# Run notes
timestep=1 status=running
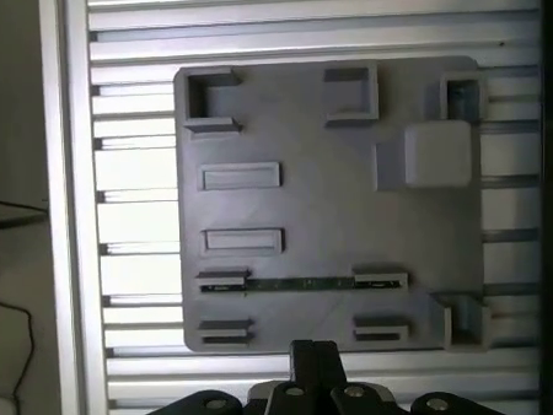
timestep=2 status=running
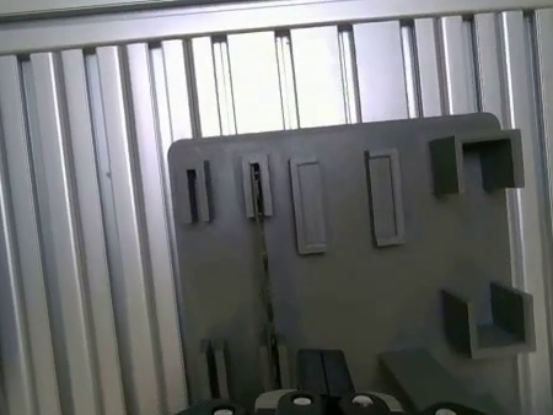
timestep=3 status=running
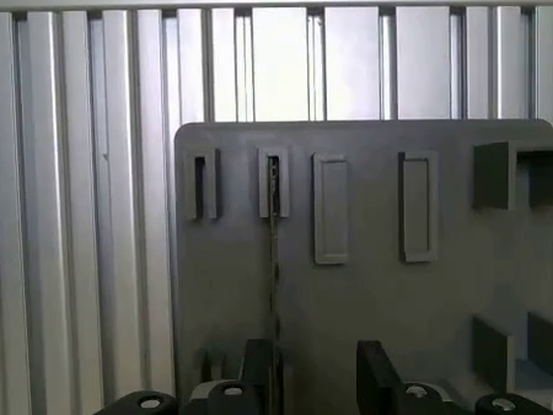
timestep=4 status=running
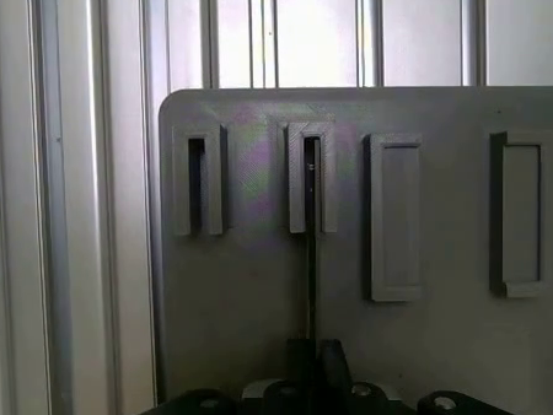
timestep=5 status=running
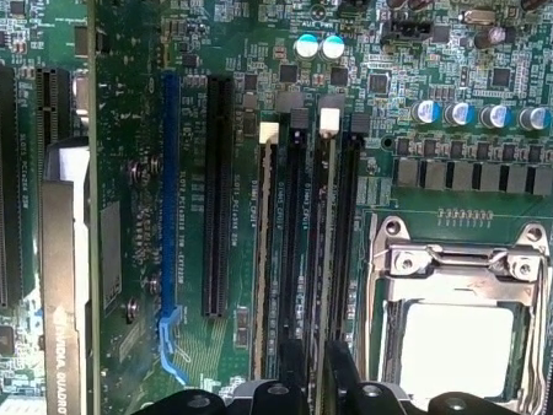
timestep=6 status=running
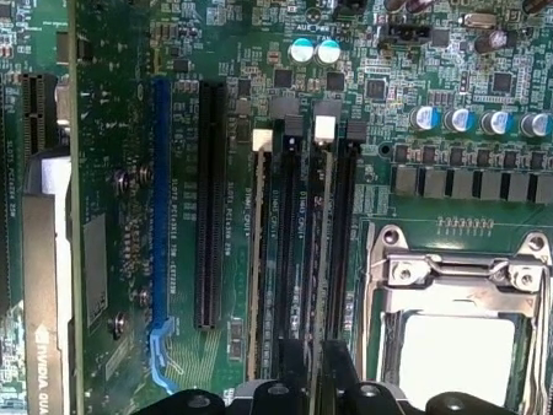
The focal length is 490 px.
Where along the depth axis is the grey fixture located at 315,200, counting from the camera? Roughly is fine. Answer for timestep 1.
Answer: 0.35 meters
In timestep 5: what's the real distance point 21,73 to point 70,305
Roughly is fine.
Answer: 0.10 meters
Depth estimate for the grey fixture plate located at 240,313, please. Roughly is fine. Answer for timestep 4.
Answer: 0.17 meters
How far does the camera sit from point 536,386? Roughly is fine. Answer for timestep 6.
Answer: 0.19 meters
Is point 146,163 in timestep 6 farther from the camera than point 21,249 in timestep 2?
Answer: No
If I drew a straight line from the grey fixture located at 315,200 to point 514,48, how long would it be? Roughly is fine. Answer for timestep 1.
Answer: 0.18 meters
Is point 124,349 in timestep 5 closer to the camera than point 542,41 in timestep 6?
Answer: Yes
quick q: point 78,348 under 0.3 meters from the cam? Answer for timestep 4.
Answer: Yes
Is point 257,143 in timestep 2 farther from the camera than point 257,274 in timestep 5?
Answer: Yes
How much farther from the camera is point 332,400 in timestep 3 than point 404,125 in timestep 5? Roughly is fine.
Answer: 0.08 meters
